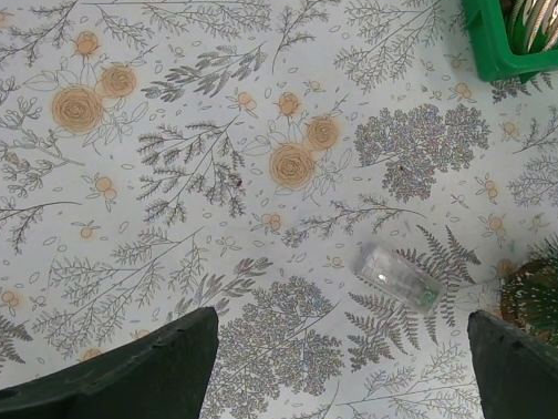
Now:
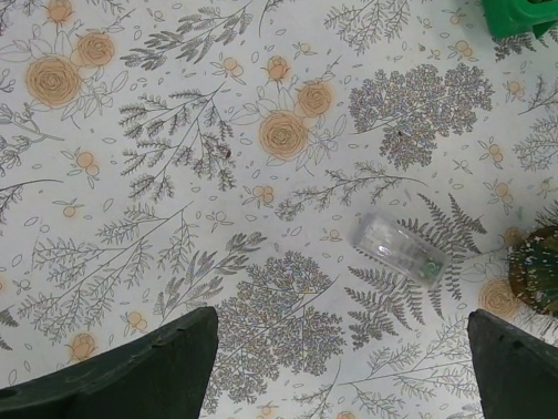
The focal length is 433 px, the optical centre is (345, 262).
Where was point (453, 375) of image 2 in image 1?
[445, 398]
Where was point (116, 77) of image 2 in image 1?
[137, 107]
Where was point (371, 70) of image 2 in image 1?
[376, 108]
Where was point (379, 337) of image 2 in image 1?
[376, 360]
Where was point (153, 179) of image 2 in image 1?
[167, 204]
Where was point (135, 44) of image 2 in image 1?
[156, 78]
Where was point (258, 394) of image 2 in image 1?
[259, 412]
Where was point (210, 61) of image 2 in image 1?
[226, 95]
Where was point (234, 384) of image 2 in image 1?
[236, 401]
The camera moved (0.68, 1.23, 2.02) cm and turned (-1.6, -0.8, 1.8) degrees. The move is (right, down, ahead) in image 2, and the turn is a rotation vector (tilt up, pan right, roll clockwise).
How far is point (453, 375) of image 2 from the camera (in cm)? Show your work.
Same point in image 1: (445, 398)
Lens distortion: small
With the camera's turn undone = (445, 398) rotated by (1.6, 0.8, -1.8) degrees = (455, 382)
Disparity in y = 382 - 375 = 7 px, too small to triangulate
Depth by eye ≈ 38.1 cm
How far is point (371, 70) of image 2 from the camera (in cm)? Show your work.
Same point in image 1: (376, 108)
Lens distortion: small
With the camera's turn undone = (376, 108) rotated by (1.6, 0.8, -1.8) degrees = (377, 93)
Disparity in y = 93 - 70 = 23 px
Pixels from centre = 93 - 262 = -169 px
Depth = (focal length * move down - pixels from centre * move ahead) / disparity = (433 * 1.23 - (-169) * 2.02) / 23 = (532.59 - (-341.38)) / 23 = 873.97 / 23 = 38.0 cm
